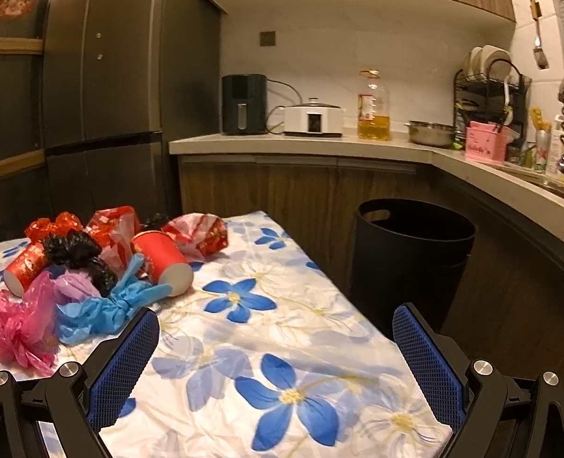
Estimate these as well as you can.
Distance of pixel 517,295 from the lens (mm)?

390 mm from the camera.

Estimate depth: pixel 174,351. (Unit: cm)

Pixel 174,351 sits about 27 cm away.

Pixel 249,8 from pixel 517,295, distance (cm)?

That's roughly 167 cm.

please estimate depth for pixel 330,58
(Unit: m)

The depth is 1.30 m.

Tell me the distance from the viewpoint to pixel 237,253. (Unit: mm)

Roughly 500 mm from the viewpoint.

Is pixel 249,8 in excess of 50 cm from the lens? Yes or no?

yes

